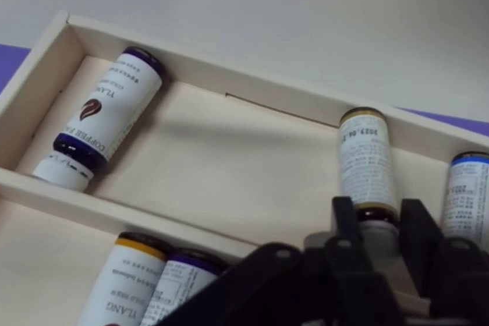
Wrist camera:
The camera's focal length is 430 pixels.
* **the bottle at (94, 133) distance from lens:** 19cm
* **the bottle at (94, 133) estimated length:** 8cm
